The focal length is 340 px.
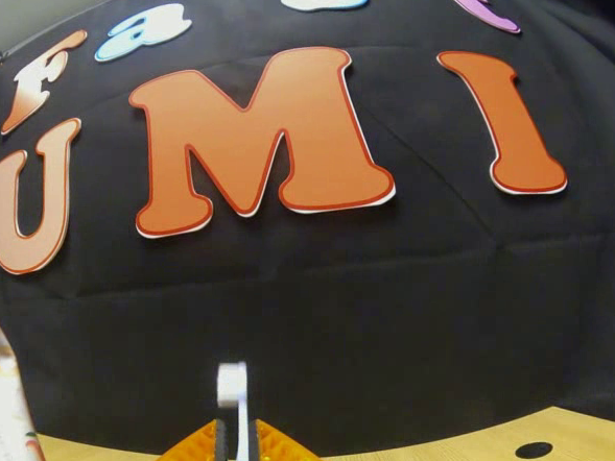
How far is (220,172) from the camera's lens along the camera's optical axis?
432mm

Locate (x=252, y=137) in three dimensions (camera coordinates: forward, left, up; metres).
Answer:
(0.436, 0.068, 0.145)

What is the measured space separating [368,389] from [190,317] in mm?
259

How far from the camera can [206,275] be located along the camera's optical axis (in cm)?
41.7

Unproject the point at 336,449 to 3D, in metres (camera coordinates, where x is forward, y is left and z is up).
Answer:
(0.364, -0.059, -0.327)

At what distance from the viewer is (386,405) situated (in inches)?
14.82

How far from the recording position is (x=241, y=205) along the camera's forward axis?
426 millimetres

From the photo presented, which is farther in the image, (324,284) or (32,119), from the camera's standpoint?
(32,119)

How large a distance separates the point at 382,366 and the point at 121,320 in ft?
1.214

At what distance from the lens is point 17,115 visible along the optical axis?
49.8 centimetres

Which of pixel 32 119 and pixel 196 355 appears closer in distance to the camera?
pixel 196 355

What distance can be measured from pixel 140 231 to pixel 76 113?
0.319 m

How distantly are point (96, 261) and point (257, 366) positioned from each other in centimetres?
29.5

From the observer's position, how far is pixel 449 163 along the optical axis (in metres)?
0.432

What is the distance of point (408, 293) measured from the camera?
0.404 m

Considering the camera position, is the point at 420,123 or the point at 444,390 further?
the point at 420,123

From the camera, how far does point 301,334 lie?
0.400 m

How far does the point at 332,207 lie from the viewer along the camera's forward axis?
0.422 m

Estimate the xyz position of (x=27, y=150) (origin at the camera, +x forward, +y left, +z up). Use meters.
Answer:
(0.470, 0.519, 0.211)

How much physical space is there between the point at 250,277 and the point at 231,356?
0.120 m

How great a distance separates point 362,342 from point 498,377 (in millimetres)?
218
